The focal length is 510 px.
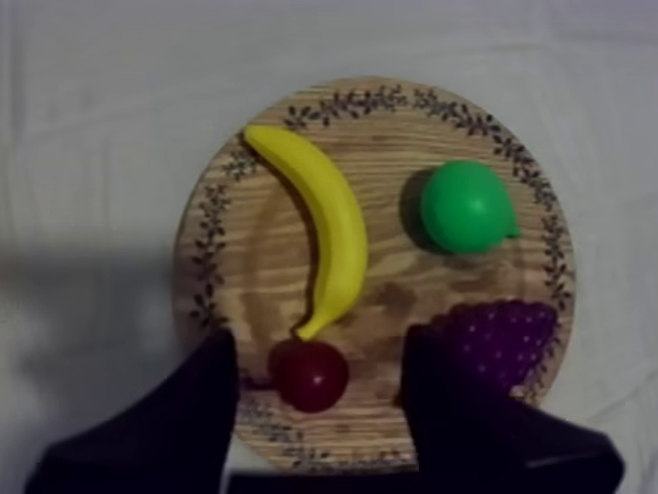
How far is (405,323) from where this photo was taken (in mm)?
394

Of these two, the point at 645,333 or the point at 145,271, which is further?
the point at 645,333

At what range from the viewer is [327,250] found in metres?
0.361

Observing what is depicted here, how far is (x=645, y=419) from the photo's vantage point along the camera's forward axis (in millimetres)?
414

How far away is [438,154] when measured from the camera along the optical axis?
410 millimetres

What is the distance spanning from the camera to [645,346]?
428mm

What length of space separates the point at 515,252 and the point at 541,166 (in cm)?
9.3

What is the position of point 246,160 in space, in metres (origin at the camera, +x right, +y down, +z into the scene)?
(-0.062, -0.065, 0.377)

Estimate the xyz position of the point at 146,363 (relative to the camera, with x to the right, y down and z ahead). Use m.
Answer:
(-0.135, 0.086, 0.352)

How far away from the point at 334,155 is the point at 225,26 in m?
0.150

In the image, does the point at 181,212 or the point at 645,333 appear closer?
the point at 181,212

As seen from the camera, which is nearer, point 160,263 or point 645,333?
point 160,263

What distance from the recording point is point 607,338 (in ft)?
1.387

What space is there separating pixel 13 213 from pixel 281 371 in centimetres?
24.6

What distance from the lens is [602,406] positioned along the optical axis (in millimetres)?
410

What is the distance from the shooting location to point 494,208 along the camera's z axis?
0.356m

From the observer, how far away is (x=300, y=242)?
1.269ft

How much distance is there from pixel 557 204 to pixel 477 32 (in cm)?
18.7

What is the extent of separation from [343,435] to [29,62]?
0.407m

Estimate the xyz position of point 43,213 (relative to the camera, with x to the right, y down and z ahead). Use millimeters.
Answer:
(-223, -27, 353)

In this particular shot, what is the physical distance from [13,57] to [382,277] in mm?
374
